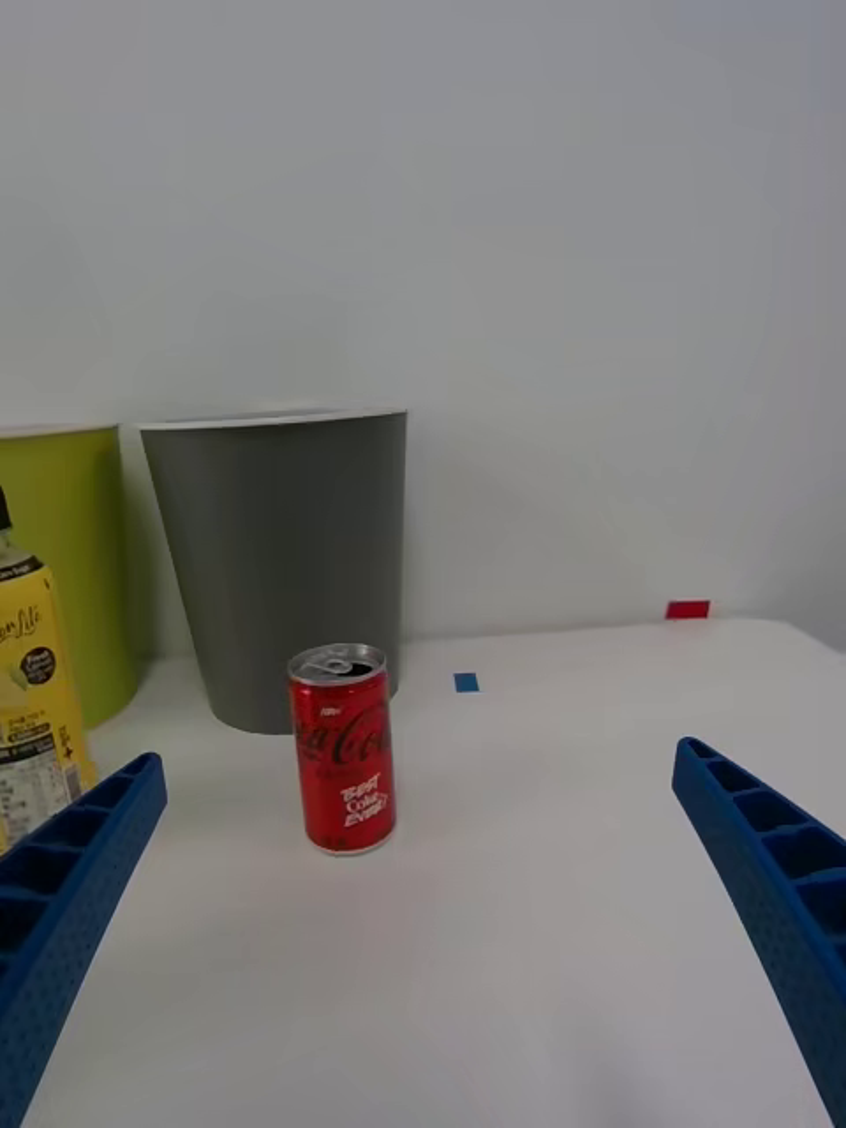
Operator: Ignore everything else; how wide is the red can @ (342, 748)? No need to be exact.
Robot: 0.05 metres
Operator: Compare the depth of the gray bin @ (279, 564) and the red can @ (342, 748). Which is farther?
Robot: The gray bin
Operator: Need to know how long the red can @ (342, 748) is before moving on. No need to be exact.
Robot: 0.11 metres
